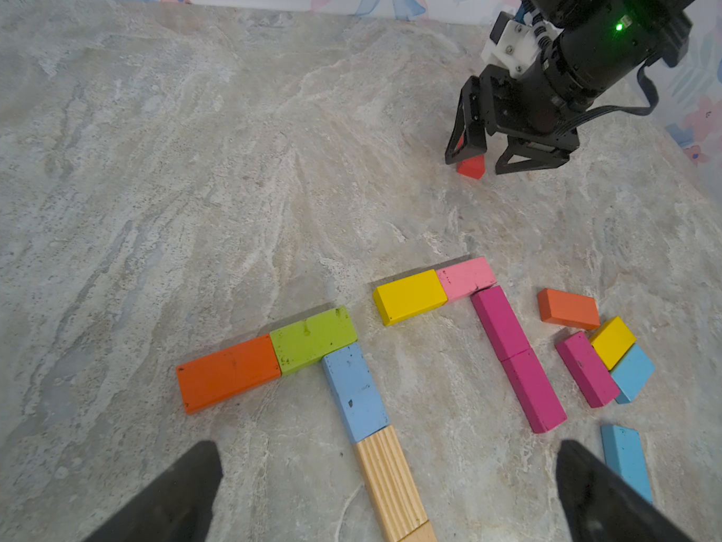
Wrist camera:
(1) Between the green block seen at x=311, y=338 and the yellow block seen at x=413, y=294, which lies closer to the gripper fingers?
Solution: the green block
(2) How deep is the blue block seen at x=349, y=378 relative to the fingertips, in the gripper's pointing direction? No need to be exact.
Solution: 12 centimetres
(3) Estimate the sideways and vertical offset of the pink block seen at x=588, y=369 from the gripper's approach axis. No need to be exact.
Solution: 18 centimetres right and 14 centimetres down
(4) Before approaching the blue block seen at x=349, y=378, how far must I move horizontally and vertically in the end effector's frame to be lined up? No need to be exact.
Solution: 3 centimetres left and 10 centimetres down
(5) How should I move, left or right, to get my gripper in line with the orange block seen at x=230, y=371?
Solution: left
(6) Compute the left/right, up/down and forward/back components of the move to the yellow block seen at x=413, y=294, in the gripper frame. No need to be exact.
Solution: 2 centimetres right, 8 centimetres down and 19 centimetres forward
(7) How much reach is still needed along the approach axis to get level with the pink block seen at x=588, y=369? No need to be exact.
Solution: 18 centimetres
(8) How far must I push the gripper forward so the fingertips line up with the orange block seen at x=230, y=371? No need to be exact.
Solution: 11 centimetres
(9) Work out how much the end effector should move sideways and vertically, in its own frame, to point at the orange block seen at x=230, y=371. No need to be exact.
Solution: 10 centimetres left and 8 centimetres down
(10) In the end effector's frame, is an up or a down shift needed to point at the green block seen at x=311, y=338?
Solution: down
